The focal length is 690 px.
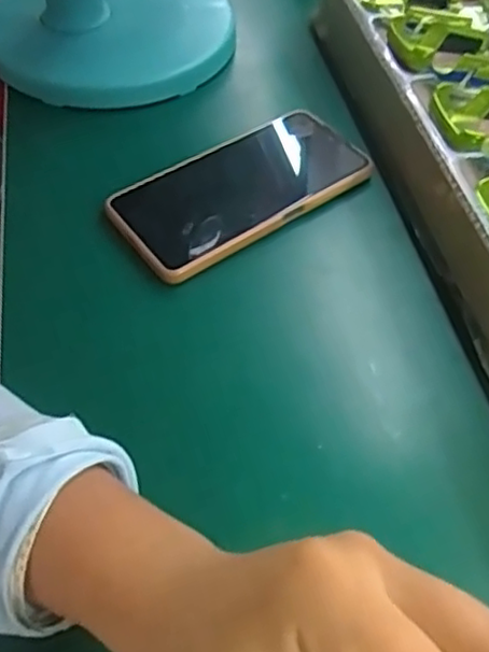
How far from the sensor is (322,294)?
39.2 centimetres

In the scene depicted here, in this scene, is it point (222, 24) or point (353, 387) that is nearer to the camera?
point (353, 387)

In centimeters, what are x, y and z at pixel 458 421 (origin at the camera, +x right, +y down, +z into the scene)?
(10.8, 4.5, 36.2)

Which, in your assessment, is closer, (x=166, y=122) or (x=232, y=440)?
(x=232, y=440)

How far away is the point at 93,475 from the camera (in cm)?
26.7

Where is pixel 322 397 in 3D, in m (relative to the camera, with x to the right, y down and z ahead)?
(0.040, 0.034, 0.364)

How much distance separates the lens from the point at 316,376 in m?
0.368

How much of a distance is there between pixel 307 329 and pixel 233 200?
0.241 m

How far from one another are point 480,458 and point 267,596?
0.669 feet

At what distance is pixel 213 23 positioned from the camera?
51.5 cm

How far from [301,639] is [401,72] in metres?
0.370

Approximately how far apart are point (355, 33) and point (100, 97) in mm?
200

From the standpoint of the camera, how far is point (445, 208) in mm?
403

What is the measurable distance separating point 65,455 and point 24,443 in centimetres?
1.6

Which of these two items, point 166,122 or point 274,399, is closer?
point 274,399

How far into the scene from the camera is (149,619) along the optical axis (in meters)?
0.211

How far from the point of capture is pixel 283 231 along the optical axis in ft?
1.395

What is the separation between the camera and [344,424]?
14.09 inches

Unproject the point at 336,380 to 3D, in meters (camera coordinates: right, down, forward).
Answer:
(0.048, 0.026, 0.366)

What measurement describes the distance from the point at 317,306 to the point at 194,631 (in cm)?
22.0

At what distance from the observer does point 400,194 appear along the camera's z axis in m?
0.435
